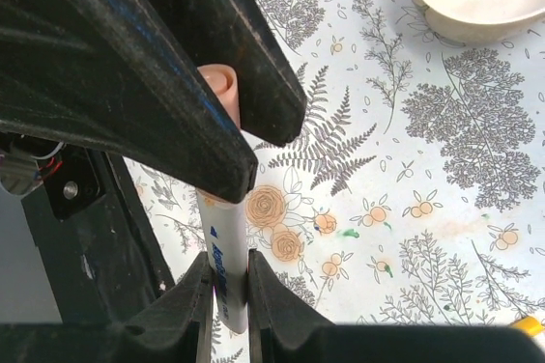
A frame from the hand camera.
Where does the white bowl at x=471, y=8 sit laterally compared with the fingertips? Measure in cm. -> Best guess: 19 centimeters right.
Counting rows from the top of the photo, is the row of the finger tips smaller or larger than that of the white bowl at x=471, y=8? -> The row number is larger for the finger tips.
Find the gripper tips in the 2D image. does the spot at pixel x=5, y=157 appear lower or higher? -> In the 2D image, the spot at pixel x=5, y=157 appears higher than the gripper tips.
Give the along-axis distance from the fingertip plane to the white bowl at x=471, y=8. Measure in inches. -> Still 9 inches.
